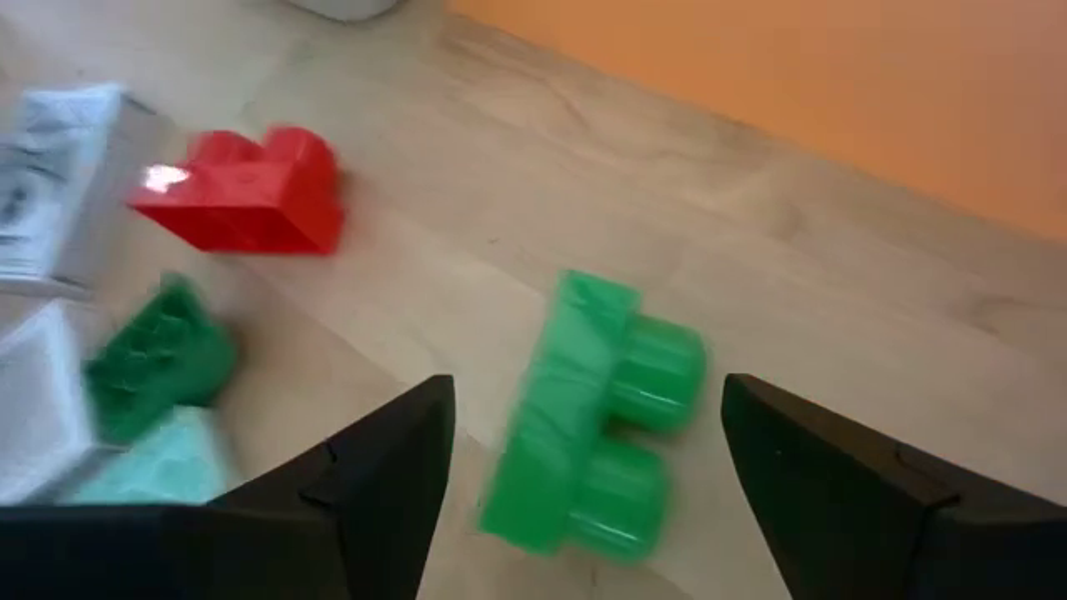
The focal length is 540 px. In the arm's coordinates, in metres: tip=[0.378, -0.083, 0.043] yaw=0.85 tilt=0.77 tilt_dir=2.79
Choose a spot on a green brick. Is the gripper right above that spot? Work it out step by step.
Green brick: pixel (594, 409)
Spot straight below the gripper: (604, 405)
Error right in the image ≈ -0.002 m
Error up in the image ≈ -0.001 m
Image right, in the arm's axes = (cos(yaw), sin(yaw)) = (cos(0.85), sin(0.85)) = (0.660, 0.751)
Image up, in the arm's axes = (-sin(yaw), cos(yaw)) = (-0.751, 0.660)
Move = error right · image right + error up · image up = -0.002 · (0.660, 0.751) + (-0.001) · (-0.751, 0.660) = (-0.001, -0.002) m
Target = tip + move = (0.378, -0.083) + (-0.001, -0.002) = (0.377, -0.085) m
Distance to move = √((-0.001)² + (-0.002)²) = 0.002 m
Lined up (within 0.02 m)? 0.002 < 0.02, so yes
